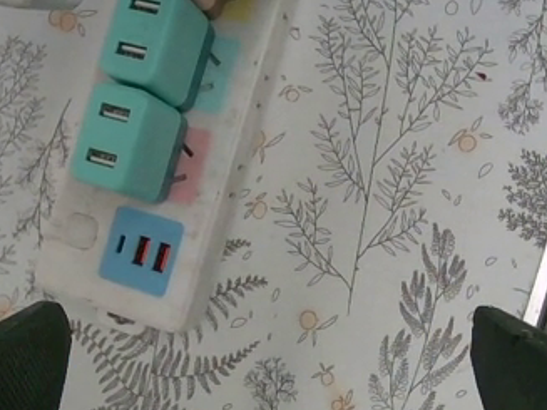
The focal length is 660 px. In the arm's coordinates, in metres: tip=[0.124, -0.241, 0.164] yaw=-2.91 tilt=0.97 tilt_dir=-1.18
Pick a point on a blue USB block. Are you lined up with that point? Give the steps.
Blue USB block: at (158, 46)
Where the gripper would land if lowered straight down: (346, 305)
Offset right in the picture ≈ -0.061 m
Offset up in the picture ≈ 0.099 m
Picture right, in the arm's axes = (cos(yaw), sin(yaw)) = (cos(-2.91), sin(-2.91)) = (-0.973, -0.230)
Picture up, in the arm's axes = (-sin(yaw), cos(yaw)) = (0.230, -0.973)
Move = offset right · picture right + offset up · picture up = -0.061 · (-0.973, -0.230) + 0.099 · (0.230, -0.973) = (0.082, -0.082) m
Goal = tip + move = (0.124, -0.241) + (0.082, -0.082) = (0.206, -0.323) m
Length of the move = √(0.082² + (-0.082)²) = 0.116 m
Lined up (within 0.02 m)? 0.116 ≥ 0.02, so no
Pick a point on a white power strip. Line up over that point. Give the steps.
White power strip: at (94, 230)
Where the gripper would land if lowered straight down: (346, 305)
Offset right in the picture ≈ -0.110 m
Offset up in the picture ≈ 0.034 m
Picture right, in the arm's axes = (cos(yaw), sin(yaw)) = (cos(-2.91), sin(-2.91)) = (-0.973, -0.230)
Picture up, in the arm's axes = (-sin(yaw), cos(yaw)) = (0.230, -0.973)
Move = offset right · picture right + offset up · picture up = -0.110 · (-0.973, -0.230) + 0.034 · (0.230, -0.973) = (0.115, -0.008) m
Goal = tip + move = (0.124, -0.241) + (0.115, -0.008) = (0.239, -0.249) m
Length of the move = √(0.115² + (-0.008)²) = 0.115 m
Already lined up (within 0.02 m)? 0.115 ≥ 0.02, so no
